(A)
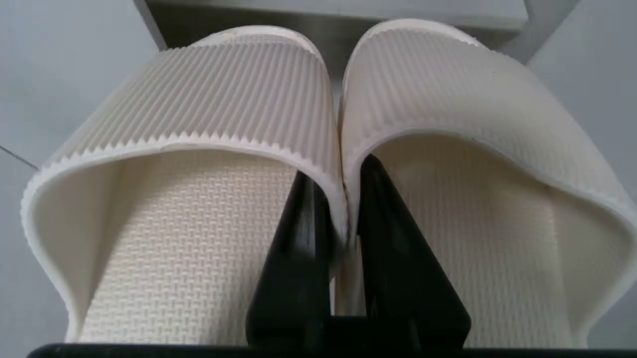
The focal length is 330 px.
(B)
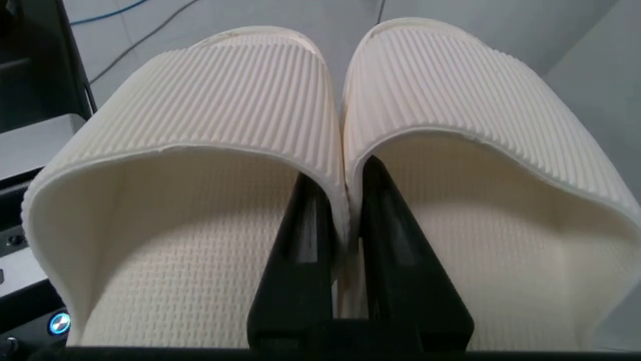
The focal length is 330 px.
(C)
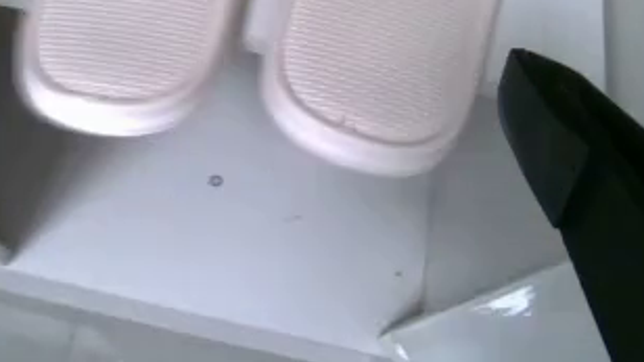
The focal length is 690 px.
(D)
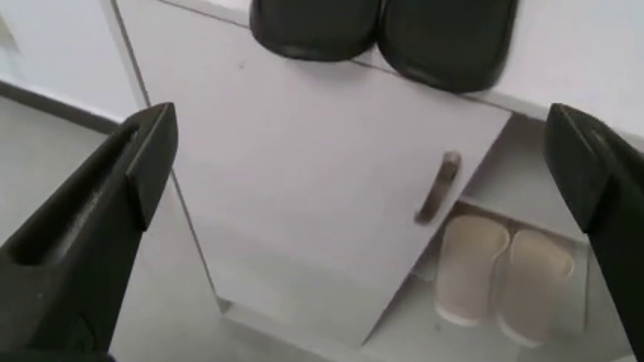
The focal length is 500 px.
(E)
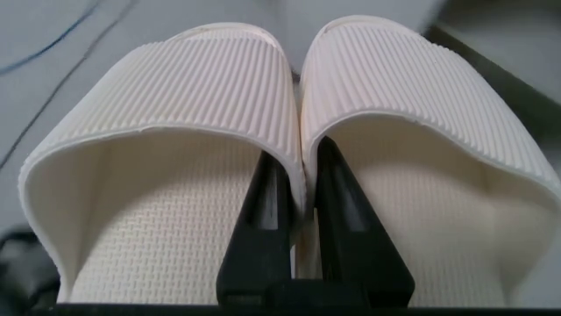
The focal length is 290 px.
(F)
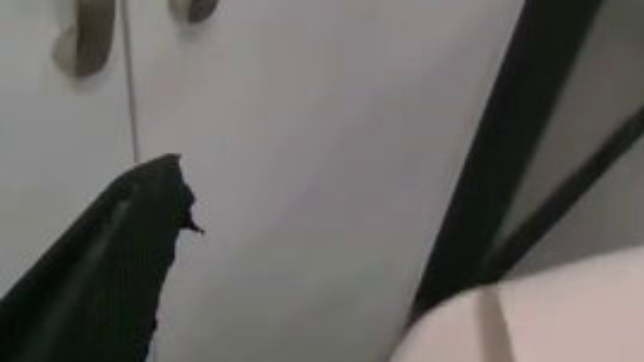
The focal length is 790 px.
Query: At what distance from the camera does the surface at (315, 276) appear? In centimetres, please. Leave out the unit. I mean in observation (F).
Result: 47.0
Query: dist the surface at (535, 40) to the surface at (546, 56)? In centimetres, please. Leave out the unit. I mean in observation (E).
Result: 3.0
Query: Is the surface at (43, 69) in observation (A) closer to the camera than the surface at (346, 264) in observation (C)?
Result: yep
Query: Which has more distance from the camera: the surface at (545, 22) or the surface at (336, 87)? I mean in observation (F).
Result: surface at (545, 22)
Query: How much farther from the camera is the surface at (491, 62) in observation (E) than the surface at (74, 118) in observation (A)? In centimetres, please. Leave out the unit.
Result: 10.9
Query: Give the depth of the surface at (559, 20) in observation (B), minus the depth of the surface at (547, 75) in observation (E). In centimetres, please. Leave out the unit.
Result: -10.6
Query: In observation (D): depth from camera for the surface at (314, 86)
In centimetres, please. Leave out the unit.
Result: 31.0
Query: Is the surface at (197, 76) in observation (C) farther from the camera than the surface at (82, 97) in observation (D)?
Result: nope
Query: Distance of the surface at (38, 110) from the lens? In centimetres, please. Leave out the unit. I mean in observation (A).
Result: 28.1
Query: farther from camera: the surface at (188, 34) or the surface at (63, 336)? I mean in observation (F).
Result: surface at (188, 34)
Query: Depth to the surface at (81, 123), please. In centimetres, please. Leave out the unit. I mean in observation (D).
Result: 114.4
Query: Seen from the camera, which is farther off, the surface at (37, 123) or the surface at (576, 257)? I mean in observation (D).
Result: surface at (37, 123)
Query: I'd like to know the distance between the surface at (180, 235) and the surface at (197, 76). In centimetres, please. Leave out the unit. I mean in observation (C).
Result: 23.6
